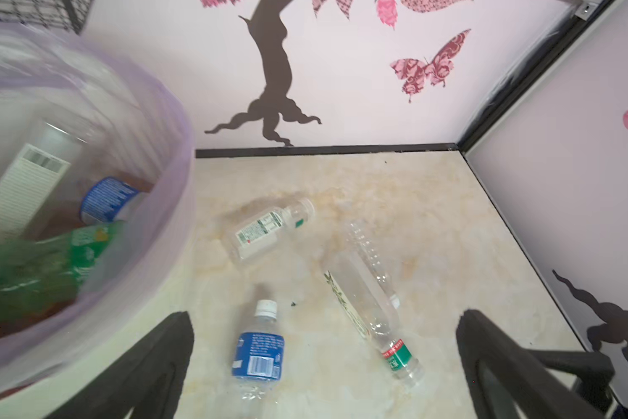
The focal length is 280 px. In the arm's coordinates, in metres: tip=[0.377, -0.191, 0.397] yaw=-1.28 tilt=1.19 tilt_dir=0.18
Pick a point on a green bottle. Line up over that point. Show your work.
Green bottle: pixel (36, 269)
Spot straight below the gripper: (243, 406)
Error right in the picture ≈ -0.205 m
Error up in the picture ≈ 0.080 m
Picture right, in the arm's axes = (cos(yaw), sin(yaw)) = (cos(-1.28), sin(-1.28)) = (0.287, -0.958)
Picture up, in the arm's axes = (-sin(yaw), cos(yaw)) = (0.958, 0.287)
Move = error right × picture right + error up × picture up = -0.205 × (0.287, -0.958) + 0.080 × (0.958, 0.287) = (0.018, 0.219) m
Goal = tip + move = (0.377, -0.191) + (0.018, 0.219) = (0.395, 0.028) m
Length of the move = √(0.018² + 0.219²) = 0.220 m
Lined up to begin with (within 0.02 m)? 0.220 ≥ 0.02, so no
